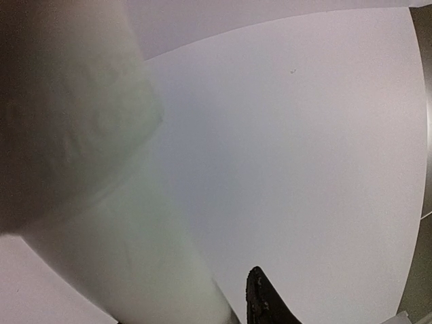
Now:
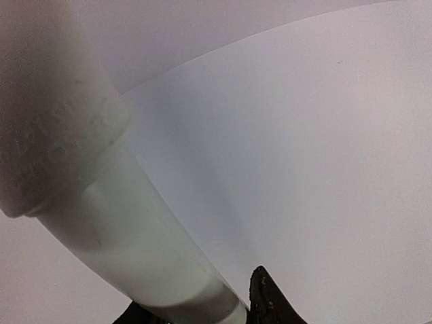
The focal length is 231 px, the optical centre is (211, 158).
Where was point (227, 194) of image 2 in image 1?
[170, 222]
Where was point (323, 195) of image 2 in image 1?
[277, 215]
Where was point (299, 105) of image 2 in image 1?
[248, 120]
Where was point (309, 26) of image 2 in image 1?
[261, 32]
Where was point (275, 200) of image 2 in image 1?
[224, 224]
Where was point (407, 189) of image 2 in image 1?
[364, 199]
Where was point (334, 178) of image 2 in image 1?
[288, 197]
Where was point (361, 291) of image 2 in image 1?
[323, 302]
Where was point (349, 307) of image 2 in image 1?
[312, 319]
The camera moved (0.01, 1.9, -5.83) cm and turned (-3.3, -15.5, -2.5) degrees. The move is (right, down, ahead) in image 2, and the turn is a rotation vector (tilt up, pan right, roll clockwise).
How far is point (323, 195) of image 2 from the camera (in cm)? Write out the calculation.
Match in image 1: (277, 215)
Lens distortion: too large to triangulate
Estimated depth ≈ 47.0 cm
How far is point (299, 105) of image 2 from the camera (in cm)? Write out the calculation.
Match in image 1: (248, 120)
Lens distortion: too large to triangulate
Estimated depth ≈ 42.1 cm
